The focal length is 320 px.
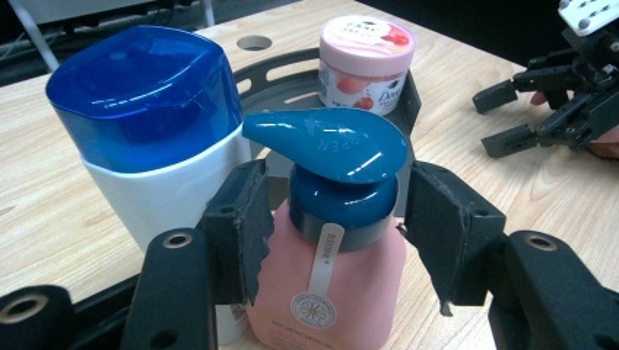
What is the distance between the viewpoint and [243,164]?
96 mm

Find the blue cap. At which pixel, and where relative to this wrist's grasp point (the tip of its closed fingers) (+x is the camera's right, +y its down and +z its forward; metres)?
[145,88], offset (-0.047, -0.027, -0.041)

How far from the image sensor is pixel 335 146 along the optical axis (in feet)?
0.29

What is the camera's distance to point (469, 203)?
0.252 ft

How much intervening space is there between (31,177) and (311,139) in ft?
0.97

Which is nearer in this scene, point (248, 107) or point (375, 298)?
point (375, 298)

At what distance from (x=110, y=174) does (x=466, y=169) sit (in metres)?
0.29

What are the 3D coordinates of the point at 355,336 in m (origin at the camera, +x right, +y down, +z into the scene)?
(0.018, 0.063, 0.123)

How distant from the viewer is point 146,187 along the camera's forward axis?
0.274ft

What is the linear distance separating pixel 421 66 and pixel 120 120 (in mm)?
427

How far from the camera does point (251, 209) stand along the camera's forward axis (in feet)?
0.26

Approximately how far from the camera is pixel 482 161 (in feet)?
1.00

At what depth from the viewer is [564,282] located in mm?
56

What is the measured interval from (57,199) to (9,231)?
35mm

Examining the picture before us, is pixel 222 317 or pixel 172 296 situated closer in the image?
pixel 172 296

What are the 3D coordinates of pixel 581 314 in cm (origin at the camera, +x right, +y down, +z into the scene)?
(4.3, 2.2, 5.0)

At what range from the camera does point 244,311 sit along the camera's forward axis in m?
0.18
